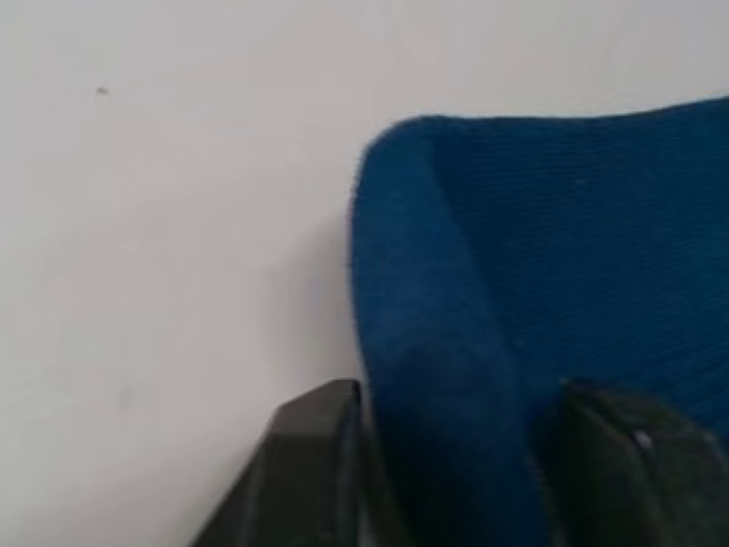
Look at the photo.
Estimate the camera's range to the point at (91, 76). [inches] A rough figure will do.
5 inches.
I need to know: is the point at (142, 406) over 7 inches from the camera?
Nope.
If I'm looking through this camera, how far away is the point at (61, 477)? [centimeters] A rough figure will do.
9 centimeters.
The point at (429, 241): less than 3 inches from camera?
Nope.
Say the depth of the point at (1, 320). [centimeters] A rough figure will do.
10 centimeters.
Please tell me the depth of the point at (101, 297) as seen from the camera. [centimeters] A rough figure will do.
11 centimeters.
